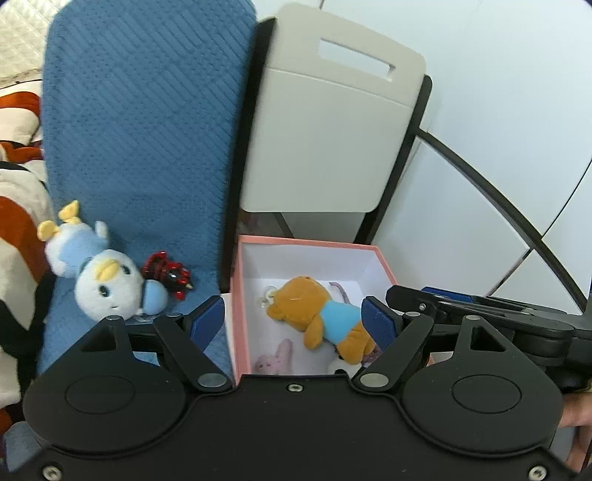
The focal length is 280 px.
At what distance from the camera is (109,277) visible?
367mm

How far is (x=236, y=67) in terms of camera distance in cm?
34.1

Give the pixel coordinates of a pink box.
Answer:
[236, 296]

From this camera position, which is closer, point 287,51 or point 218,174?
point 287,51

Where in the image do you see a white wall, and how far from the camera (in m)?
(518, 111), 0.346 m

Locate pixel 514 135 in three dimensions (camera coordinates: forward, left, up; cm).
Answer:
(36.0, -39.4, 18.1)

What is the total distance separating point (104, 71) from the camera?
0.283 metres

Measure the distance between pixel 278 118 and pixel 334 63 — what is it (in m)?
0.122

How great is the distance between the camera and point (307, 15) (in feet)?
0.958

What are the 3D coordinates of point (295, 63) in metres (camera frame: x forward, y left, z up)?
(0.335, 0.002, 0.241)

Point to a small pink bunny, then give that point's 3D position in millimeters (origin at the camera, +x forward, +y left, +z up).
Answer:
(275,357), at (455, 38, -218)

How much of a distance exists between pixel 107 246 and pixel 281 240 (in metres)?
0.343

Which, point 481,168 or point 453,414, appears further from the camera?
point 481,168

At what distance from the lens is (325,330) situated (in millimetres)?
498

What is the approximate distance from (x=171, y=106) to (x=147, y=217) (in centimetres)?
21.1

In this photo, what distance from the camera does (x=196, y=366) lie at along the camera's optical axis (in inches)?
2.57

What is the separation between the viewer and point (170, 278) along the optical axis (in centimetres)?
48.0

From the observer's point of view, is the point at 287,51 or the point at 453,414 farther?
the point at 287,51

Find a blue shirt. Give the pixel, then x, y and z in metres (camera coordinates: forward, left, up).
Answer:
(341, 321), at (0.484, -0.081, -0.159)

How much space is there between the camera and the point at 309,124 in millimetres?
404

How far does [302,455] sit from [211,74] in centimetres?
42.6

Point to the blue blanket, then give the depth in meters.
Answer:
(140, 130), 0.362 meters
